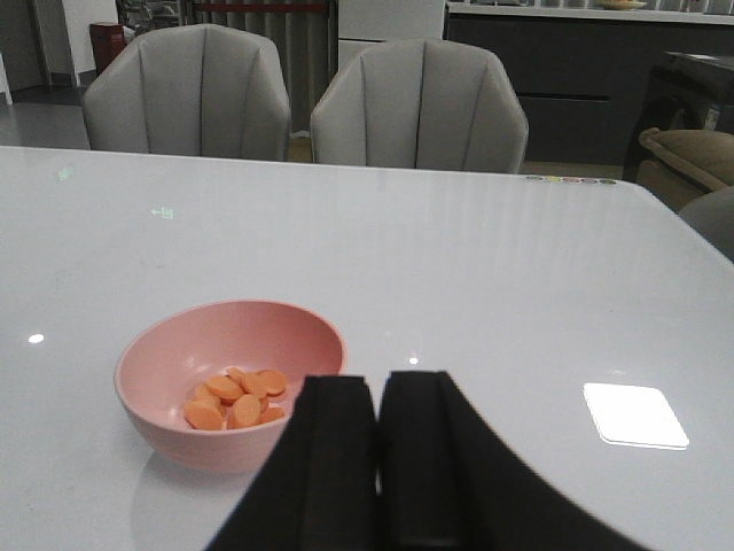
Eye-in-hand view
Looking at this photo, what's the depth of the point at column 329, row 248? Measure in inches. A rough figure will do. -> About 25 in
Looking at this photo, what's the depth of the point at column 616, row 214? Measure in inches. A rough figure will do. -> About 30 in
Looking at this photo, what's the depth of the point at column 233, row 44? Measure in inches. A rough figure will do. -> About 53 in
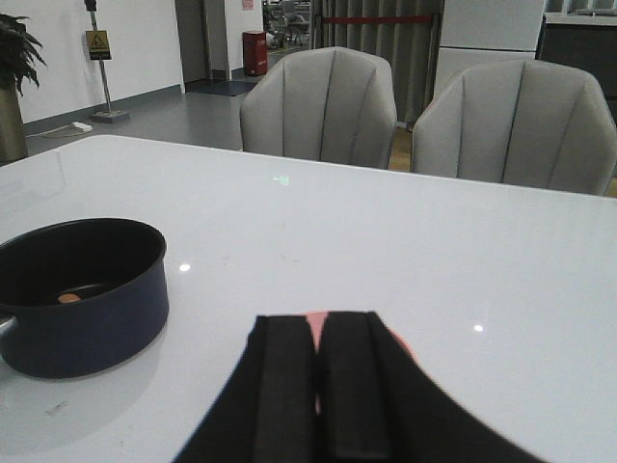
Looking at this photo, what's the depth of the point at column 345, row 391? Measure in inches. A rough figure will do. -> About 4 in
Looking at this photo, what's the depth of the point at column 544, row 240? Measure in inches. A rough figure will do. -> About 27 in
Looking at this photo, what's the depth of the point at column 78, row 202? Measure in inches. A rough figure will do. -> About 32 in
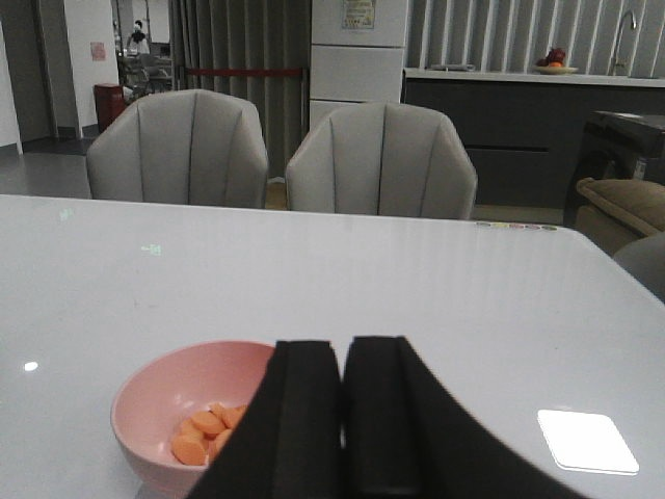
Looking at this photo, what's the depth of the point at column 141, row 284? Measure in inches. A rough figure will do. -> About 25 in
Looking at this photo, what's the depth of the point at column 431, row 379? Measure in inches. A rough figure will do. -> About 4 in
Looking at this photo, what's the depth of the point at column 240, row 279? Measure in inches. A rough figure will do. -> About 26 in
